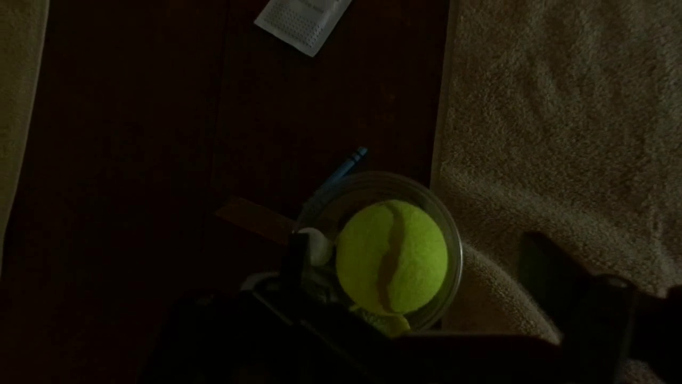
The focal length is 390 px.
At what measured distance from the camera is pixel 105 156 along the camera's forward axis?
33.9 cm

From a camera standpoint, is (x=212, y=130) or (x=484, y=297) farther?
(x=212, y=130)

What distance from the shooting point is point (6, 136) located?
34.0 cm

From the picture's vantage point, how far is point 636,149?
0.31 metres

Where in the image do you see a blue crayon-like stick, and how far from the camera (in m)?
(348,165), 0.324 m

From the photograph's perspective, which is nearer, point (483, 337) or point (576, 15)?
point (483, 337)

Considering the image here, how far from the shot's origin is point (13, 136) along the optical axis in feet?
1.12

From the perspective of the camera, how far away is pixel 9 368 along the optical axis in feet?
1.04

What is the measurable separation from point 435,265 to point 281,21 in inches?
10.69

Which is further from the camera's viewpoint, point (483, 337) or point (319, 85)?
point (319, 85)

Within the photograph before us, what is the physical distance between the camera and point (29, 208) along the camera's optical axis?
1.100 ft

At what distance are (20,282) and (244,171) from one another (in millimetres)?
208

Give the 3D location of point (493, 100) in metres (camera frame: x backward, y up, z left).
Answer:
(-0.327, 0.079, -0.125)

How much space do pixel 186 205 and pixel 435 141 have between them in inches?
8.49

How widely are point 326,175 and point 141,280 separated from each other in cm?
17.5

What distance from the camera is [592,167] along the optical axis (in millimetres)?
314

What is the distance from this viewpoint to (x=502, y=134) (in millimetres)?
322

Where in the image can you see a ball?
[391,256]

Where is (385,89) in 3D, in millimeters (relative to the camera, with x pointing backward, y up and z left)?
(-334, 90, -35)
